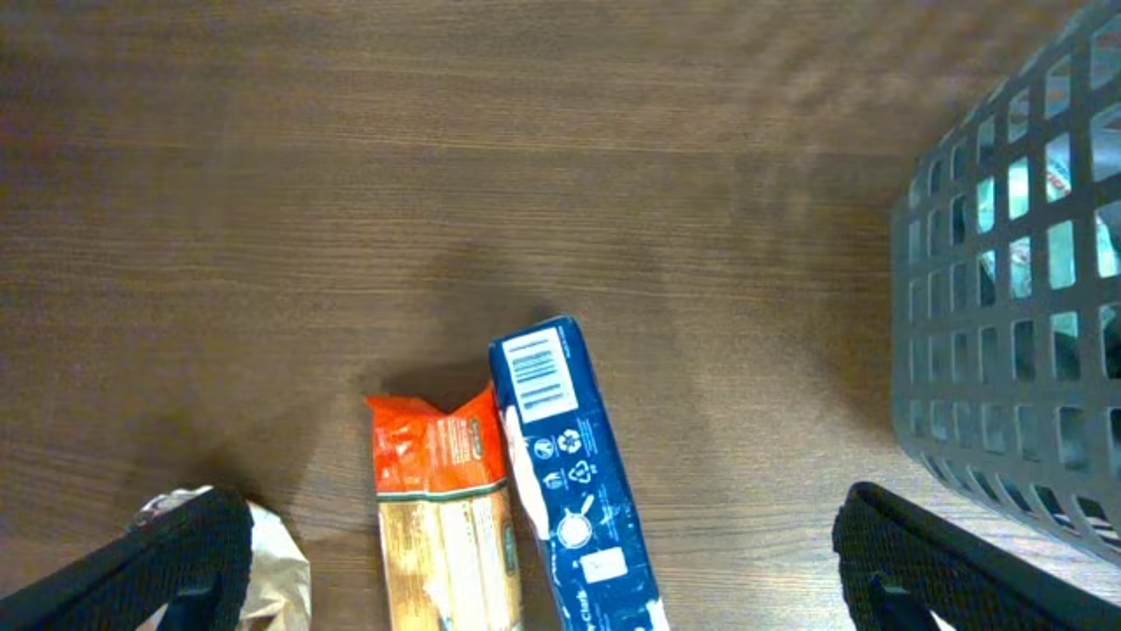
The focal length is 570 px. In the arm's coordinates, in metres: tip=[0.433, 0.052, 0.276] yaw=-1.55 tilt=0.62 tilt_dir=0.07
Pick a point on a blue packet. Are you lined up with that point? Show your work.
Blue packet: at (570, 479)
Where the gripper would land if lowered vertically: (572, 443)
Offset right in the image ≈ -0.001 m
Offset up in the image ≈ -0.019 m
Image right, in the arm's axes = (cos(yaw), sin(yaw)) = (cos(-1.55), sin(-1.55)) = (0.021, -1.000)
Image up, in the arm's axes = (-sin(yaw), cos(yaw)) = (1.000, 0.021)
Move = offset right · image right + offset up · image up = -0.001 · (0.021, -1.000) + (-0.019) · (1.000, 0.021) = (-0.019, 0.001) m
Goal = tip + move = (0.433, 0.052) + (-0.019, 0.001) = (0.414, 0.053) m
Distance to move = √((-0.019)² + 0.001²) = 0.019 m
Lined up (within 0.02 m)? 0.019 < 0.02, so yes
